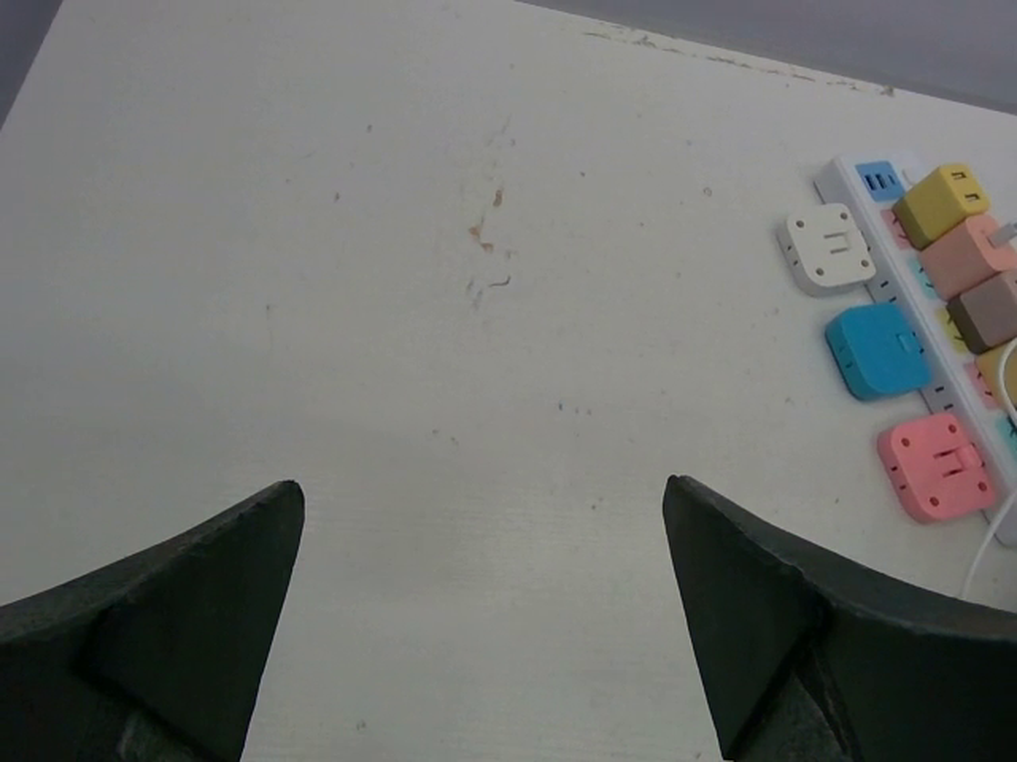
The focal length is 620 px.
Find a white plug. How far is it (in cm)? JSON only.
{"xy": [820, 238], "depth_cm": 45.2}
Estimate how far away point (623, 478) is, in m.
0.369
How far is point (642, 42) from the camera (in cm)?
51.2
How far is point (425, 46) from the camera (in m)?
0.463
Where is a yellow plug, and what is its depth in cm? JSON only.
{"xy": [947, 197], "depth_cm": 42.3}
